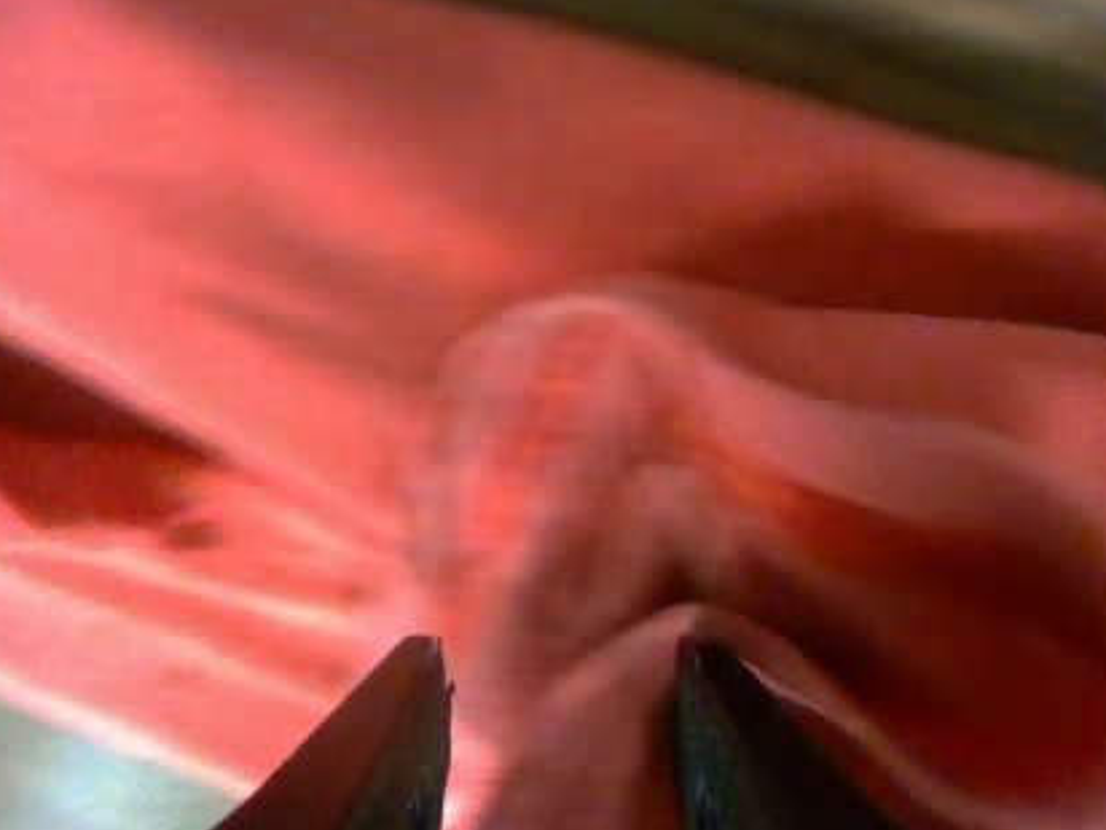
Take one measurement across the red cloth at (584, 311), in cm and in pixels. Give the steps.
Physical span: about 7.9 cm
Edge pixels: (464, 727), (658, 58)
Apparent span = sqrt((658 - 464)^2 + (727 - 58)^2) = 697 px
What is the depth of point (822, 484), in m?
0.079
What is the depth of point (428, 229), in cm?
8.5
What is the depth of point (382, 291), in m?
0.090
